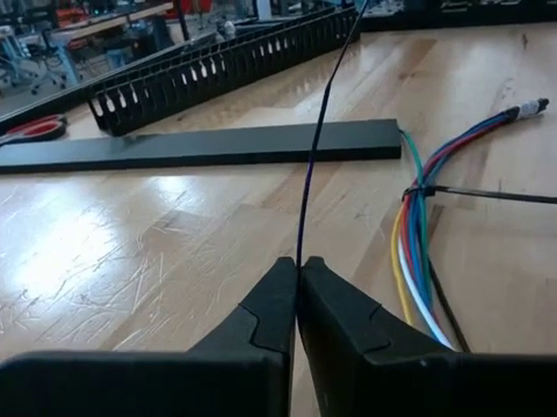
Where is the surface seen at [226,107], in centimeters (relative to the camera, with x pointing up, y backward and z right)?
(11.0, -40.6, -5.6)

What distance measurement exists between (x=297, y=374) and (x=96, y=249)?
0.148m

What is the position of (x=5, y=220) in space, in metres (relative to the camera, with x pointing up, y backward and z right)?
(-0.009, -0.269, -0.205)

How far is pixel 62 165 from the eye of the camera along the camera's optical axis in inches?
12.83

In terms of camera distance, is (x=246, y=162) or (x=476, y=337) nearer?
(x=476, y=337)

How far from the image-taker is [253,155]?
0.939 feet

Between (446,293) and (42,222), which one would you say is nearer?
(446,293)

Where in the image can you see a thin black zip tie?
[318,129]

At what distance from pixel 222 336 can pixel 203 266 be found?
0.140 m

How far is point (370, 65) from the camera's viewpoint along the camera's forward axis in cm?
45.9

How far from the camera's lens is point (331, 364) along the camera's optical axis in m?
0.074

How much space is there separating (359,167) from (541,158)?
111 mm

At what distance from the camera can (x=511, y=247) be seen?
182 mm

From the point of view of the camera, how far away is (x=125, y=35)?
3.510 m

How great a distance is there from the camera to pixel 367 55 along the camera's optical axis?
19.75 inches

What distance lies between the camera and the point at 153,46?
3635 millimetres

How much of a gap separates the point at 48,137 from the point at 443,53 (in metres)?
0.465

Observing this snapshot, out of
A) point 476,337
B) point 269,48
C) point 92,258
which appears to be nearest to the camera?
point 476,337
